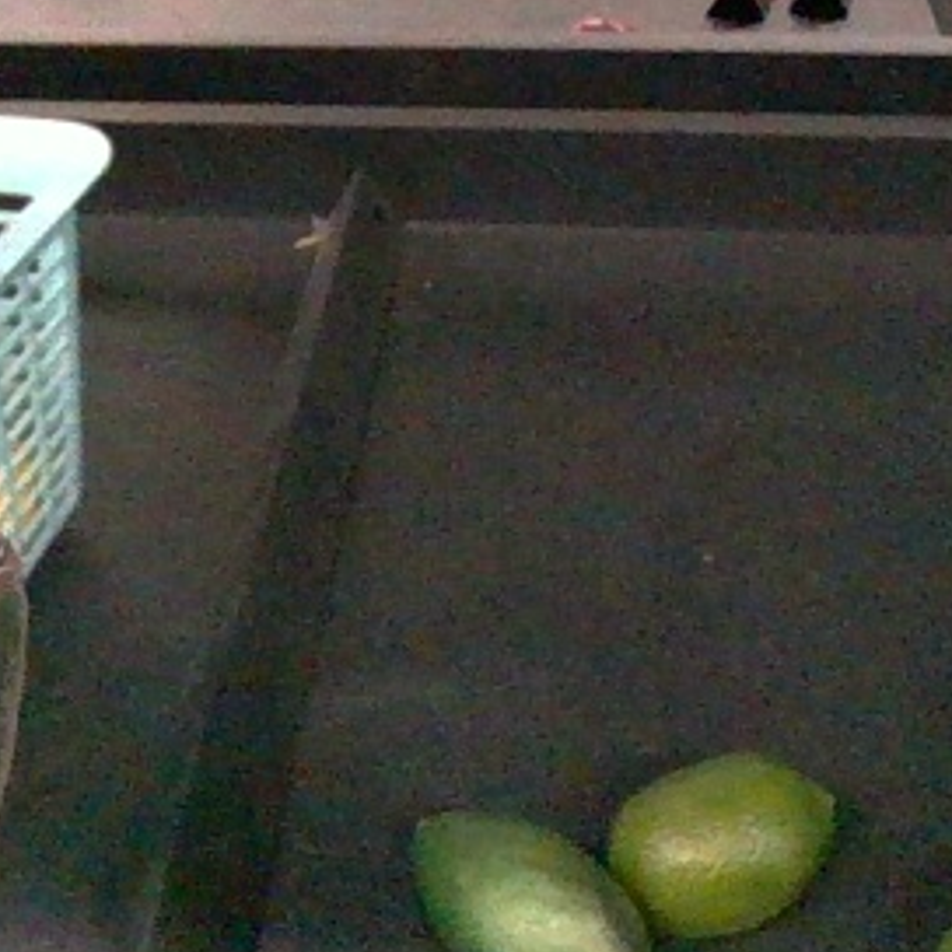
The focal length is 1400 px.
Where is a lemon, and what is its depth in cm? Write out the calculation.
Pixel: (726, 841)
Edges: (639, 902), (810, 780)
Size in the image = √((810 - 639)² + (902 - 780)²) = 210 px
Physical size ≈ 7.7 cm
Depth = focal length × physical size / size in the image = 1400 × 7.7 / 210 = 51.3 cm
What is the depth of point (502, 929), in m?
0.462
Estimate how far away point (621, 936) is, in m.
0.458
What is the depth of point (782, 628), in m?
0.622
